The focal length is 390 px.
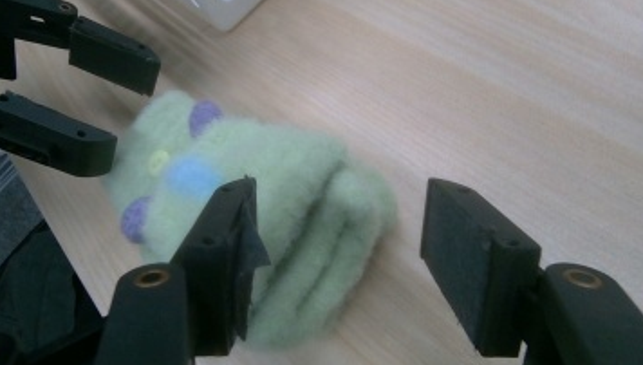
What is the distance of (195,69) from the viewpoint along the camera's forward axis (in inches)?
8.65

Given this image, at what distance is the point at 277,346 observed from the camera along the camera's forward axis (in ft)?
0.46

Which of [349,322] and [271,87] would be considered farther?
[271,87]

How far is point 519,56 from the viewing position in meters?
0.17

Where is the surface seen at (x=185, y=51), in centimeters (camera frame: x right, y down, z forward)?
(-8.1, -7.8, 22.8)

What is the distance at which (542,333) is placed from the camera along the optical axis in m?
0.07

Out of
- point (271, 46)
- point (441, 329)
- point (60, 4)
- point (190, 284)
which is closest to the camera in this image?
point (190, 284)

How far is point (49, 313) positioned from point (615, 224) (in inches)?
13.29

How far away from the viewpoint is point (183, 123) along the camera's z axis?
152 millimetres

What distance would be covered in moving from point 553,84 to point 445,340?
109 mm

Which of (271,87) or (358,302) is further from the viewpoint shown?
(271,87)

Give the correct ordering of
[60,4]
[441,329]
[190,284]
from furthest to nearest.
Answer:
[60,4], [441,329], [190,284]

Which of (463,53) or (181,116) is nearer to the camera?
(181,116)

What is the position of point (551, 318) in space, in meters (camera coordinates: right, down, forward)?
(0.037, 0.022, 0.064)

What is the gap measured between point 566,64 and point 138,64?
18.6 cm

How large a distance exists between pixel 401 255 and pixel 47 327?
26.9cm

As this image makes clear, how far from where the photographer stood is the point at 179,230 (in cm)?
10.9

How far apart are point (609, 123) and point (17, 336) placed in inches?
15.20

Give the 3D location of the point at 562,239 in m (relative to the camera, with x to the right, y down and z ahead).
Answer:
(0.082, 0.019, 0.138)

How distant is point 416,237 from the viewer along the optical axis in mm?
151

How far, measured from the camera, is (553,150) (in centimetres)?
15.0

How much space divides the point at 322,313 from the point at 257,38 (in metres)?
0.15

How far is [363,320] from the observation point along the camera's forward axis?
0.474 ft
